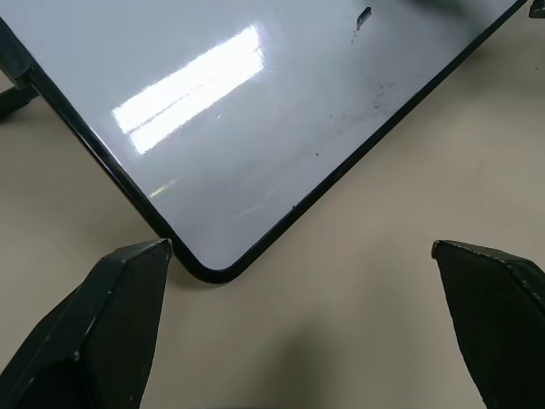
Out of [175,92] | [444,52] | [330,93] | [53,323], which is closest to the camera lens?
[53,323]

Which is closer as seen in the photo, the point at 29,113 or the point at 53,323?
the point at 53,323

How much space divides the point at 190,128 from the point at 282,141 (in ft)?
0.117

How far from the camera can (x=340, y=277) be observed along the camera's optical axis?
15.0cm

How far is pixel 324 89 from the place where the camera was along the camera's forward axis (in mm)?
170

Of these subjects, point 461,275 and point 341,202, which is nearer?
point 461,275

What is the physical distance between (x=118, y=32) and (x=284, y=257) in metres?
0.100

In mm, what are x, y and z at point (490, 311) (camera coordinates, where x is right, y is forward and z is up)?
(44, 79, -21)

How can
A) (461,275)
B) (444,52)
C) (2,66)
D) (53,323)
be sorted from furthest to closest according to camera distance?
(444,52) > (2,66) > (461,275) > (53,323)

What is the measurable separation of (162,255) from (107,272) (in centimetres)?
2.7

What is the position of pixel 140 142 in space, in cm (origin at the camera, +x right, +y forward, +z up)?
(-4.5, 13.5, 2.1)

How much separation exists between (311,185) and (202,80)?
5.7 cm

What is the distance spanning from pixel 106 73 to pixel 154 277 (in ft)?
0.260

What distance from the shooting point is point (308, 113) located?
0.540ft

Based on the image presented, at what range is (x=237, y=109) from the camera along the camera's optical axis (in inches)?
5.98

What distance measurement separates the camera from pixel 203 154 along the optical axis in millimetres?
144

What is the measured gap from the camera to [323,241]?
0.531ft

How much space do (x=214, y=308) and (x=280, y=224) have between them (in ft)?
0.128

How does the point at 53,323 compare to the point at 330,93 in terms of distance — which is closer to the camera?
the point at 53,323

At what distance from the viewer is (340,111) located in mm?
171

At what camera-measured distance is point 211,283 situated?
0.151 m

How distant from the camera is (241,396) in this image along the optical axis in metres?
0.120

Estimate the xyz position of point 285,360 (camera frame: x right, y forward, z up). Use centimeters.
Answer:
(0.4, 12.9, -5.1)
